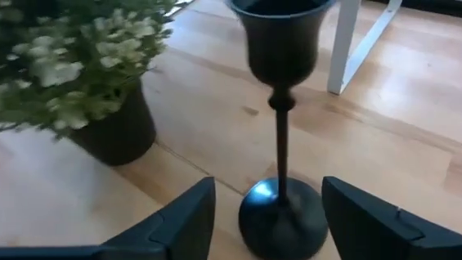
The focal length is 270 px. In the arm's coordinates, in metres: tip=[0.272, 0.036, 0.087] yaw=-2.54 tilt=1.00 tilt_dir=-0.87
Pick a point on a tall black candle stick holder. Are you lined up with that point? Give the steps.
Tall black candle stick holder: pixel (282, 224)
Going straight down, the gripper lands at: (286, 256)
Offset right in the image ≈ -0.001 m
Offset up in the image ≈ 0.021 m
Image right, in the arm's axes = (cos(yaw), sin(yaw)) = (cos(-2.54), sin(-2.54)) = (-0.824, -0.566)
Image up, in the arm's axes = (-sin(yaw), cos(yaw)) = (0.566, -0.824)
Move = offset right * image right + offset up * image up = -0.001 * (-0.824, -0.566) + 0.021 * (0.566, -0.824) = (0.013, -0.017) m
Target = tip + move = (0.272, 0.036) + (0.013, -0.017) = (0.285, 0.019) m
Distance to move = sqrt(0.013^2 + (-0.017)^2) = 0.021 m
Lined up (within 0.02 m)? 0.021 >= 0.02, so no
